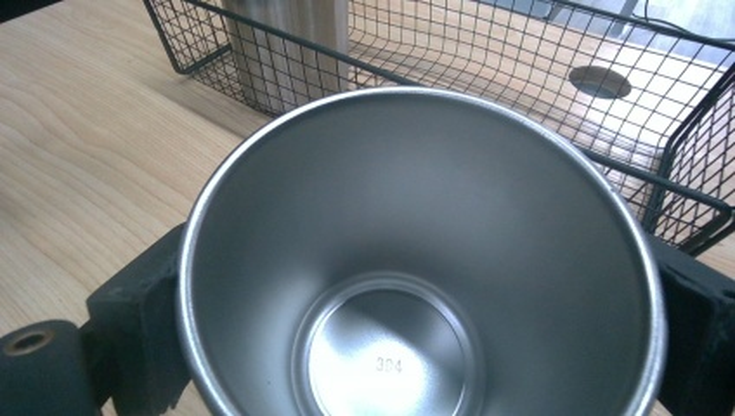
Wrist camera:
- Say which is more distant from the camera: point <106, 66> or point <425, 377>.
= point <106, 66>
- Identify whichever of point <640, 304> and point <165, 89> lies farther from the camera.
= point <165, 89>
- What distance separates point <330, 247> from the camera? [millimeters] Roughly is fine. Just the number.
= 102
- Find the difference in distance from the camera, point <191, 113> versus point <267, 245>. [millimeters] Roughly is fine. Just the number.
= 213
- Straight-line distance, point <640, 304> to point <165, 89>? [millimeters] Roughly is fine. Just the number.
= 359
